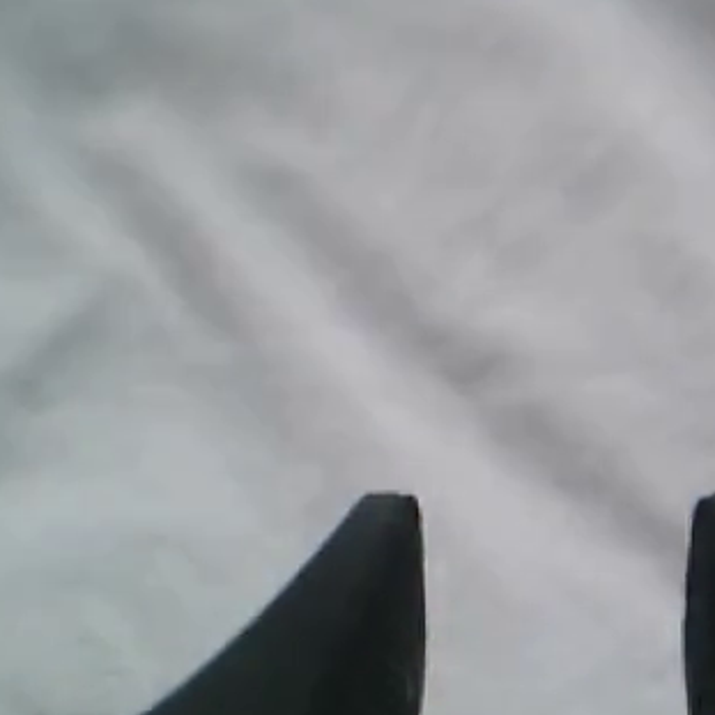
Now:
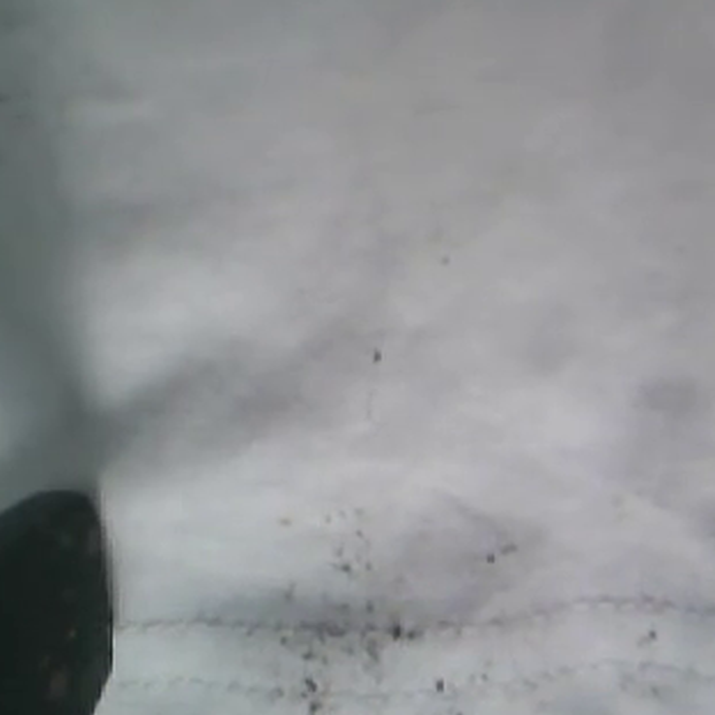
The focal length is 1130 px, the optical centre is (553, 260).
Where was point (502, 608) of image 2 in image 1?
out of view
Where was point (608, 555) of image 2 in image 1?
out of view
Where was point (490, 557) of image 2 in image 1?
out of view
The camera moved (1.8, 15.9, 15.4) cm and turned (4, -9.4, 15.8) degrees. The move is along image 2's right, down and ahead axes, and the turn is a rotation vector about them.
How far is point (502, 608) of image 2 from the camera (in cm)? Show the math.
Same point in image 1: out of view, so can't triangulate
Depth by eye ≈ 11.9 cm
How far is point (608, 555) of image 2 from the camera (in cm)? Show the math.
Same point in image 1: out of view, so can't triangulate
Depth by eye ≈ 11.8 cm
